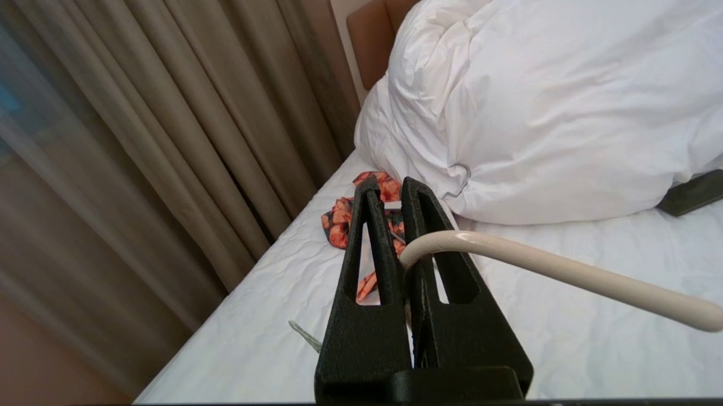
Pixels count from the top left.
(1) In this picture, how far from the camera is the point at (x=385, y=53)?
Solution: approximately 1.60 meters
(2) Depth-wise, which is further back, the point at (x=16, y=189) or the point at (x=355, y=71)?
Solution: the point at (x=355, y=71)
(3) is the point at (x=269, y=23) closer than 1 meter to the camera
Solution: no
